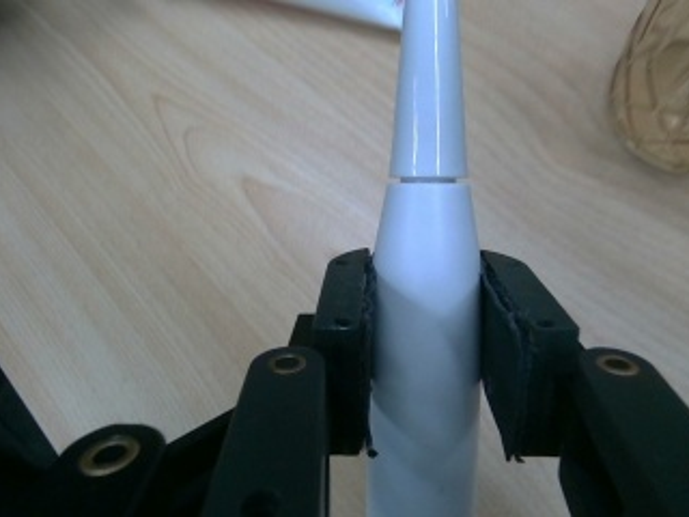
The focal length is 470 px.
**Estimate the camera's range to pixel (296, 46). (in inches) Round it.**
9

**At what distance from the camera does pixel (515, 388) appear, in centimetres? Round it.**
7

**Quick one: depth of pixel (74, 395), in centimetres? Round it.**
20

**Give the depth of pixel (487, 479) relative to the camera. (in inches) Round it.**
6

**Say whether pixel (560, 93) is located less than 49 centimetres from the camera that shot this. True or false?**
true

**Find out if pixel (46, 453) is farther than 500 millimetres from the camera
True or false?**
false

